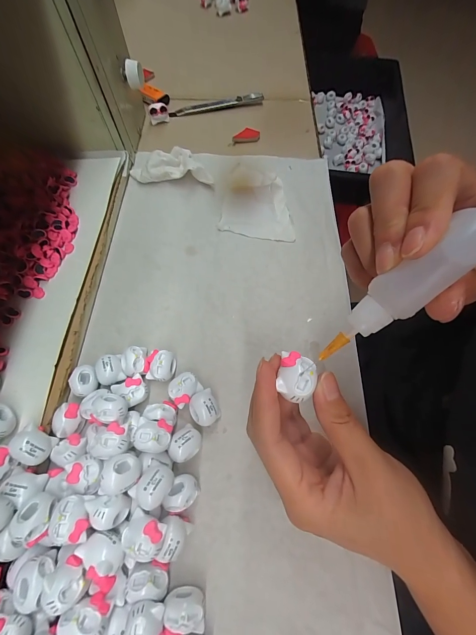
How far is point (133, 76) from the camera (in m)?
0.302
